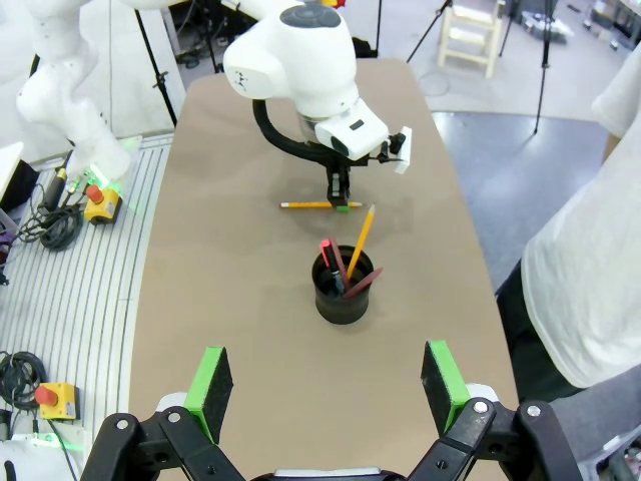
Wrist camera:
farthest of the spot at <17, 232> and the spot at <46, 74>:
spot at <17, 232>
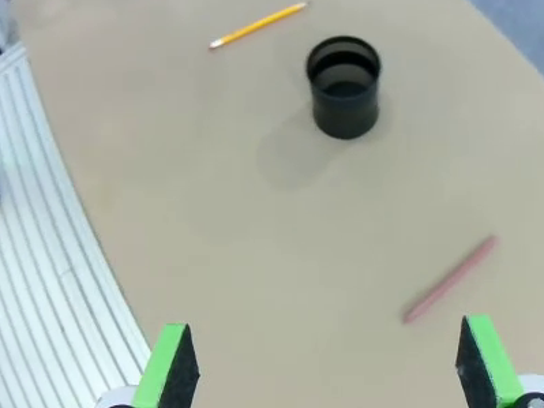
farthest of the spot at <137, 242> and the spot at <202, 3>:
spot at <202, 3>
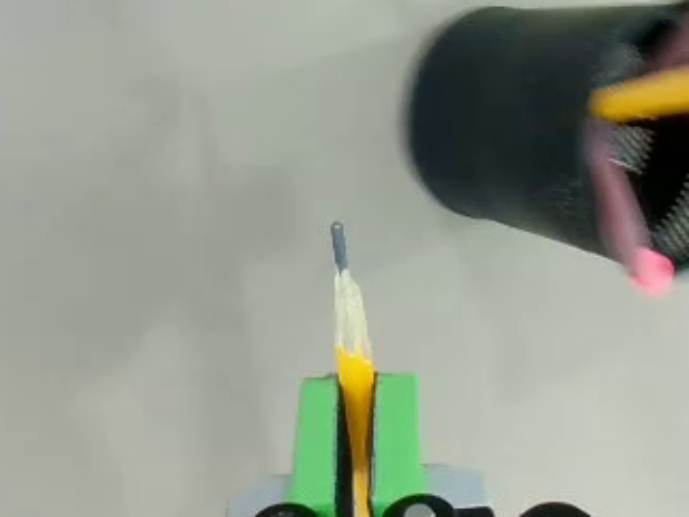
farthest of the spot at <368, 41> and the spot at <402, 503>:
spot at <368, 41>
